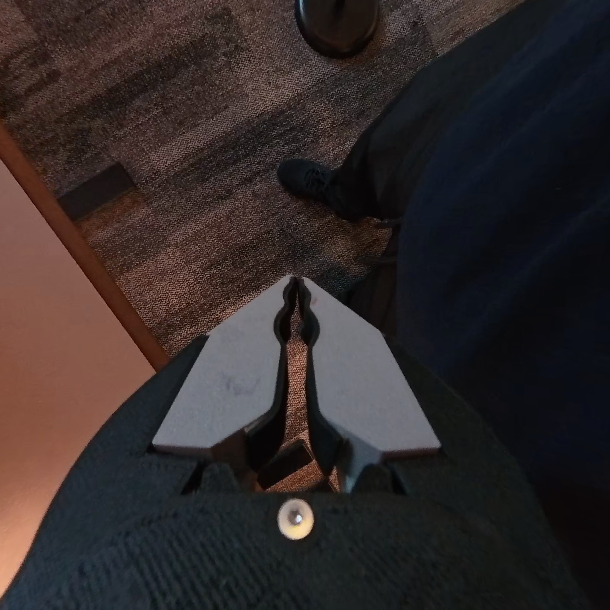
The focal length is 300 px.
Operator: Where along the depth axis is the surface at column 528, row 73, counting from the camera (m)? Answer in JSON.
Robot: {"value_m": 0.152}
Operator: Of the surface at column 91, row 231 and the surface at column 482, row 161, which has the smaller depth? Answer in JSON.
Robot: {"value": "surface at column 482, row 161"}
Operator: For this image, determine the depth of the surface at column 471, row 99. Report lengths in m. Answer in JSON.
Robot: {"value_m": 0.216}
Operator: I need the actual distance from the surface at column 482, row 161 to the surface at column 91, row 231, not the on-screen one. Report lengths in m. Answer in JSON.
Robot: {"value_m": 1.047}
